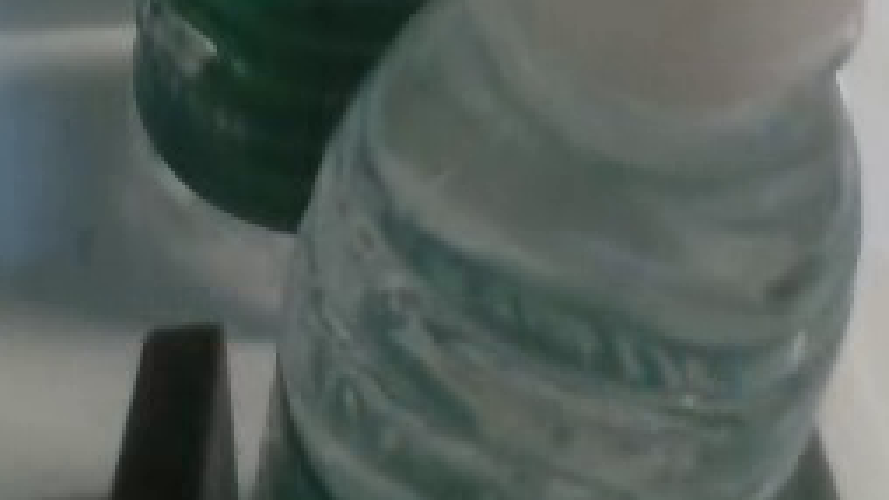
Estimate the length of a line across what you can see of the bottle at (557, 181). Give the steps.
Actual size ≈ 5.3 cm
Opposite edges: (356, 105), (849, 293)
Apparent size = √((849 − 356)² + (293 − 105)²) = 528 px
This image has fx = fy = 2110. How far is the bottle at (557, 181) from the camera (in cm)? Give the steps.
Depth = focal length × actual size / apparent size = 2110 × 5.3 / 528 = 21.2 cm
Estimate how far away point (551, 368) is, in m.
0.208
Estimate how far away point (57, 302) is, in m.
0.361
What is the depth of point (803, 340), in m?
0.211
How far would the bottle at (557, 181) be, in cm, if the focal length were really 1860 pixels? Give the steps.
Depth = focal length × actual size / apparent size = 1860 × 5.3 / 528 = 18.7 cm
